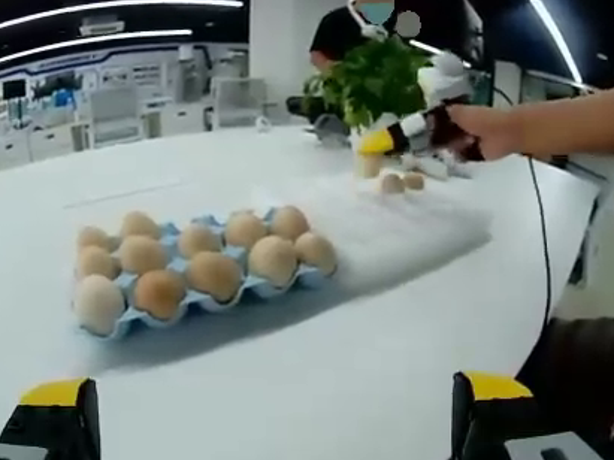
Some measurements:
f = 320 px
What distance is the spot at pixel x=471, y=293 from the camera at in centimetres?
About 30.6cm.

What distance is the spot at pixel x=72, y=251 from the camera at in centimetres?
About 31.7cm.

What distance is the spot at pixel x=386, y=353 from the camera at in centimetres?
About 23.1cm.

